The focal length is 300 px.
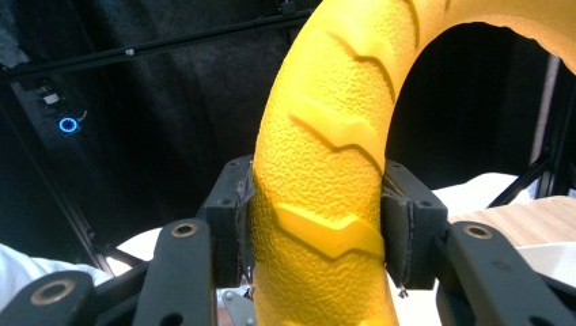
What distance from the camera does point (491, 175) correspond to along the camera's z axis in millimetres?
1413

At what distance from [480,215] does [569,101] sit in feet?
3.014

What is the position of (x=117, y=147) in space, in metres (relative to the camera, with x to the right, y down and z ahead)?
(-0.701, -0.063, 1.212)

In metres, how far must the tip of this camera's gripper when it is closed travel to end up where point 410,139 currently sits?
1.318

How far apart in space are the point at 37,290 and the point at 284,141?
5.6 centimetres

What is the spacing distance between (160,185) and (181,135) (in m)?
0.268

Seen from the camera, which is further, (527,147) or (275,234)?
(527,147)

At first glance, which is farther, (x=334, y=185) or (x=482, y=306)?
(x=334, y=185)

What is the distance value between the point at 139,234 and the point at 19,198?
1.560ft

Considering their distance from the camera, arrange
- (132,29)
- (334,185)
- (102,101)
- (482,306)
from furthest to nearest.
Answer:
(102,101) > (132,29) > (334,185) > (482,306)

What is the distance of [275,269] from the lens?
0.245ft

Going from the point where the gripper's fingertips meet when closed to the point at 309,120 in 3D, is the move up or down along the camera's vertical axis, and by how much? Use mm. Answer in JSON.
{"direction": "up", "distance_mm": 17}

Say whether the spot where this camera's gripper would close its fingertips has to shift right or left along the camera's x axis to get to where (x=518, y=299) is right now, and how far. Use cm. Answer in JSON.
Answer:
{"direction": "right", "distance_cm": 2.9}

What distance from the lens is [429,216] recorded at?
0.225 ft

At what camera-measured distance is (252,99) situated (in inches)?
45.67

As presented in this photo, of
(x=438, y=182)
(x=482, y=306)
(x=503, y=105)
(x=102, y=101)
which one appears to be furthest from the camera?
(x=438, y=182)

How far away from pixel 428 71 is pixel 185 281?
133.5 centimetres

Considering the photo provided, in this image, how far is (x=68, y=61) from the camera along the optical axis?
999 millimetres

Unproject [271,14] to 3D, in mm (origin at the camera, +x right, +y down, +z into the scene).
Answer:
(-57, -515, 1021)

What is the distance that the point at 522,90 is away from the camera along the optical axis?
1199mm

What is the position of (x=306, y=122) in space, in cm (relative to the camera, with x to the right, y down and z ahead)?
(0.5, -1.0, 7.2)

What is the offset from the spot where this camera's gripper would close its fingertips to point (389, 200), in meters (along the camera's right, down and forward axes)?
(0.017, 0.003, -0.037)

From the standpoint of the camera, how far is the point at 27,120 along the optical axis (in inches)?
42.62

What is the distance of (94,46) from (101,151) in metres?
0.419

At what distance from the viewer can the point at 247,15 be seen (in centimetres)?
102.0

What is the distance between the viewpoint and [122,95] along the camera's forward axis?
3.654 feet

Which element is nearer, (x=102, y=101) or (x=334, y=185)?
(x=334, y=185)
